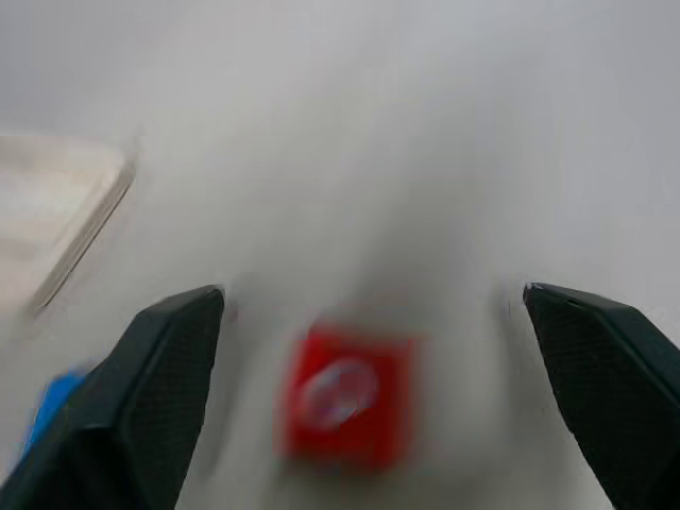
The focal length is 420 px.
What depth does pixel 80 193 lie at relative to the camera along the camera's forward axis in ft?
0.491

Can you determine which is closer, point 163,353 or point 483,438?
point 163,353

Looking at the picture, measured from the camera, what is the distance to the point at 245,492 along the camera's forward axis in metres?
0.099

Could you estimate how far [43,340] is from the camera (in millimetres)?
122

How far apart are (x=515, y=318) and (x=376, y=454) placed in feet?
0.194

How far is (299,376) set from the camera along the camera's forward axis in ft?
0.346

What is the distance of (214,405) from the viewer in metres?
0.109

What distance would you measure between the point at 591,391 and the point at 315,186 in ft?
0.347

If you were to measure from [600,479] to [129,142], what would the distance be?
0.582 feet

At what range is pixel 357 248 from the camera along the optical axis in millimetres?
138

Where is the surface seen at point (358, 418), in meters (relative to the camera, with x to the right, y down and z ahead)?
(0.006, 0.038, 0.098)

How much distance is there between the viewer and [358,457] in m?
0.096

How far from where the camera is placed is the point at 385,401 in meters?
0.102

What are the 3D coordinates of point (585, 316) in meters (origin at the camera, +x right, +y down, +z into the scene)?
(0.046, 0.011, 0.075)

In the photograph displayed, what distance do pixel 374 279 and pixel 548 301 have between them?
2.13 inches

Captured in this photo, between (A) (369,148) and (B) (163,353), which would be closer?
(B) (163,353)

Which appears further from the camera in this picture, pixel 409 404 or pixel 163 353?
pixel 409 404

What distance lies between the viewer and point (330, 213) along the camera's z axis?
14.5 centimetres

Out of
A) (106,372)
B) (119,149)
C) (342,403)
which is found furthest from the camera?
(119,149)

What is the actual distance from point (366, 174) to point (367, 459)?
3.79 inches

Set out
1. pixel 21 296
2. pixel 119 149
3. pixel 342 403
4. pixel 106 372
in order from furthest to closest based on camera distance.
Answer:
pixel 119 149 → pixel 21 296 → pixel 342 403 → pixel 106 372

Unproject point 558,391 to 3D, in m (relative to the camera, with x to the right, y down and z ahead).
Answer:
(0.047, 0.028, 0.086)
